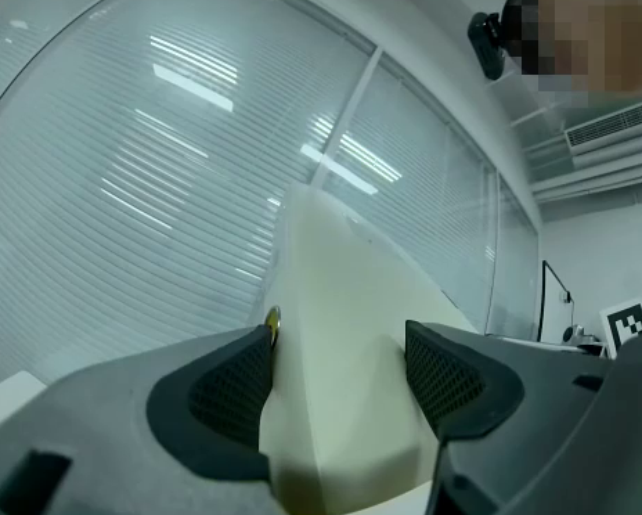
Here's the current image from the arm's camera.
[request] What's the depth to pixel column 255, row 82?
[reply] That's 0.473 meters.
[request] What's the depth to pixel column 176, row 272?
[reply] That's 0.416 meters.
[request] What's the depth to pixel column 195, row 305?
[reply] That's 0.434 meters.
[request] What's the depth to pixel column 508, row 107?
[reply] That's 1.331 meters.
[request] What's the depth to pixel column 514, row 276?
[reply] That's 1.120 meters.
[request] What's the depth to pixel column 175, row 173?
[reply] That's 0.406 meters.
